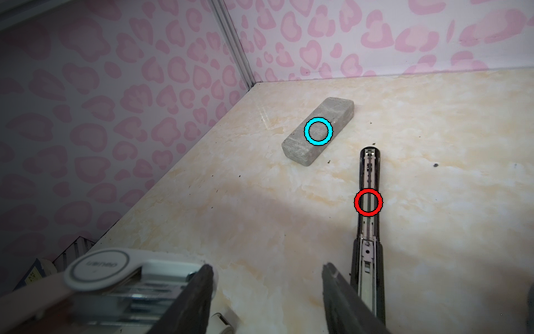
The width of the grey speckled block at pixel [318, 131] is 7 cm.
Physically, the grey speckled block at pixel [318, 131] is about 17 cm in length.
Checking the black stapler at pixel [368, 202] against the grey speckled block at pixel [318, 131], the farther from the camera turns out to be the grey speckled block.
